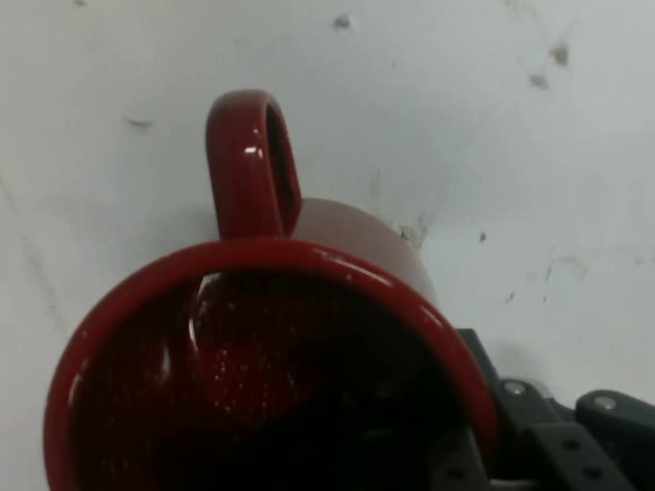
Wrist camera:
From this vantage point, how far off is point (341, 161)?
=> 272 mm
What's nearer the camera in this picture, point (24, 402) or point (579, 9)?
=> point (579, 9)
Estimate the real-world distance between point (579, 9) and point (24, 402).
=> 269 mm
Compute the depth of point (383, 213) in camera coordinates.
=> 270 mm
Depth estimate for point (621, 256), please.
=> 257 mm
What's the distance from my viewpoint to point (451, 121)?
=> 264 mm
